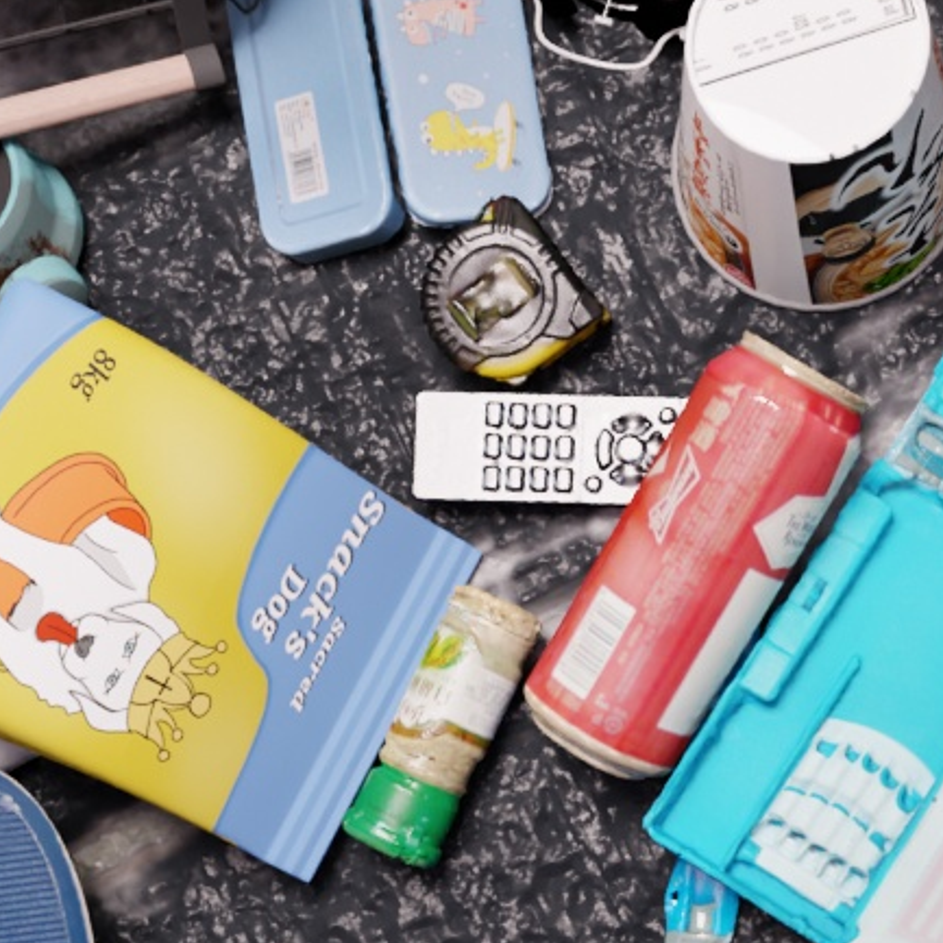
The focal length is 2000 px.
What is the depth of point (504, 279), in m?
0.785
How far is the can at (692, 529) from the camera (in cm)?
76.6
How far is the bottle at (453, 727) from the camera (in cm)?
79.8
